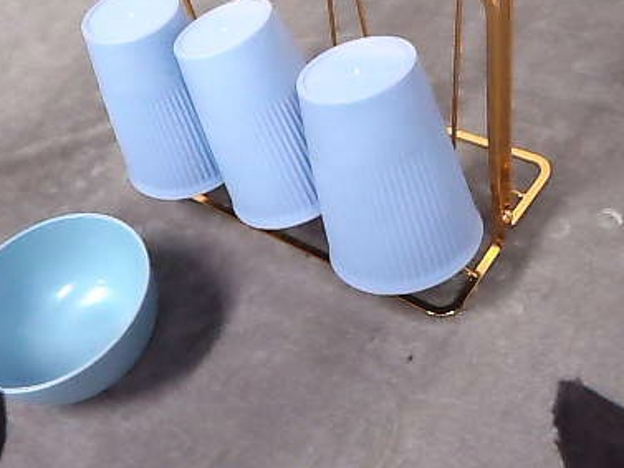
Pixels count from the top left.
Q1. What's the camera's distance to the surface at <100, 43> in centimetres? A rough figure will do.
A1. 39cm

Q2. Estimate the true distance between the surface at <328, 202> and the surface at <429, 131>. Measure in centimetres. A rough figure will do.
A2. 6cm

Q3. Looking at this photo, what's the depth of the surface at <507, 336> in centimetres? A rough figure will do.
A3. 40cm

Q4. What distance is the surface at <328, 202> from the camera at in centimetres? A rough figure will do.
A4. 36cm

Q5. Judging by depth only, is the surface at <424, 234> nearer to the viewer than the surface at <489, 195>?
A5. yes

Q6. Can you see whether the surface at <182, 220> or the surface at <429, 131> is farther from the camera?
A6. the surface at <182, 220>

